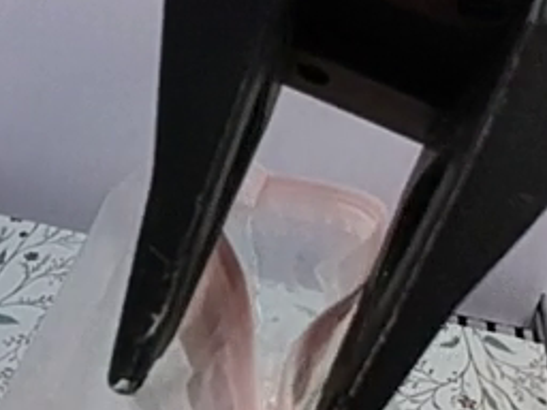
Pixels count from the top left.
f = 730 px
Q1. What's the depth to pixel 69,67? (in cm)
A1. Close to 68.8 cm.

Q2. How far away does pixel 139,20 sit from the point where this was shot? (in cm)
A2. Roughly 65.6 cm from the viewpoint.

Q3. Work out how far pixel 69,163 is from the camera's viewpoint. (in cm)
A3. About 73.5 cm.

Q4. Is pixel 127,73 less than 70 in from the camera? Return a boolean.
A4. true

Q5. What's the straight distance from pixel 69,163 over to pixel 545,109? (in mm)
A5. approx 684 mm

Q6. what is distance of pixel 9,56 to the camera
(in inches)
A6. Somewhere near 27.3 in.

